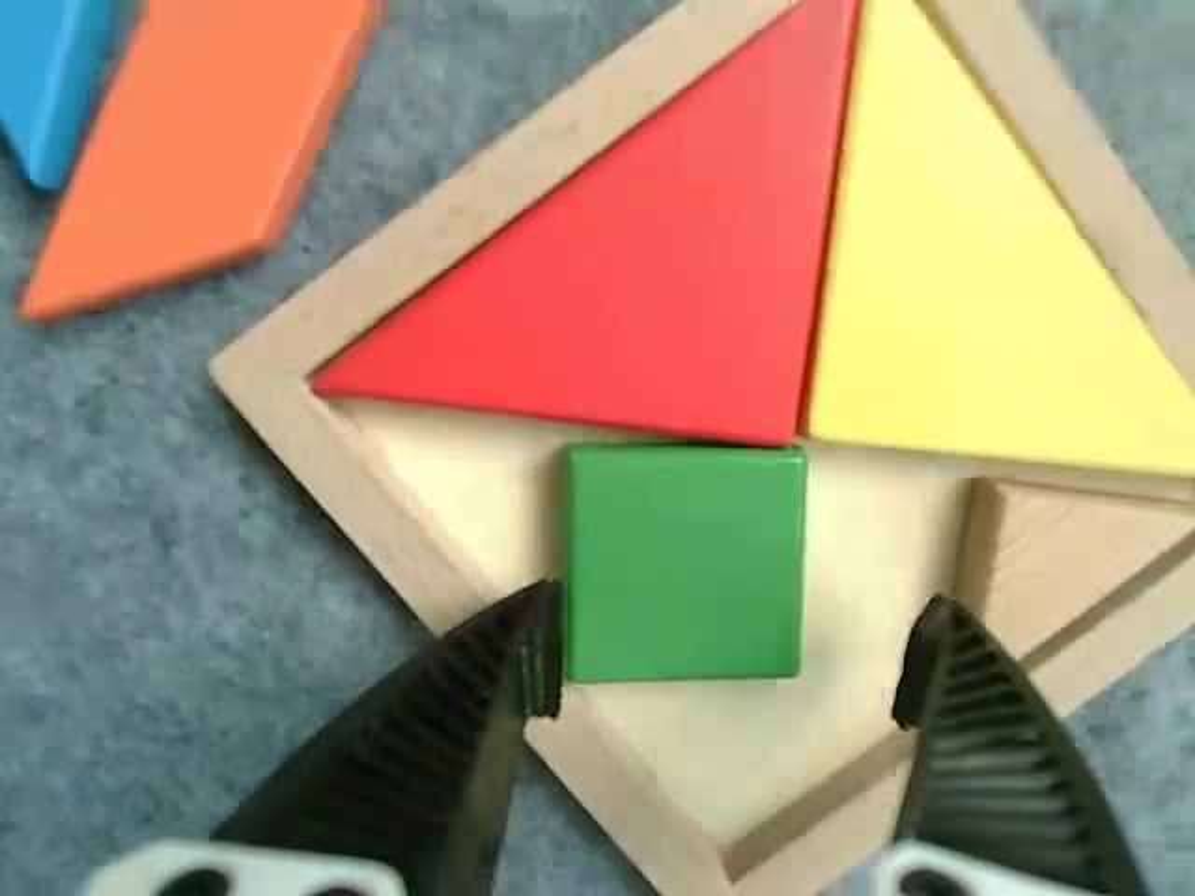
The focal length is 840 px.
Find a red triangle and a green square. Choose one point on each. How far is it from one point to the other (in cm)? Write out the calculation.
Red triangle: pixel (635, 262), depth ≈ 12.4 cm
Green square: pixel (686, 559), depth ≈ 13.0 cm
Difference across the image ≈ 4.5 cm
Depth difference = 13.0 - 12.4 = 0.6 cm
Distance = sqrt(difference across the image^2 + depth difference^2) = sqrt(4.5^2 + 0.6^2) = 4.5 cm
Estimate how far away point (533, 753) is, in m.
0.14
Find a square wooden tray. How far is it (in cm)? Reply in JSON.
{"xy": [282, 387], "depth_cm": 12.3}
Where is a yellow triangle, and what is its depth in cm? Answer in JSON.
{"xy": [983, 282], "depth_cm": 12.9}
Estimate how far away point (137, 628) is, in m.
0.13
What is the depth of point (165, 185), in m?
0.12
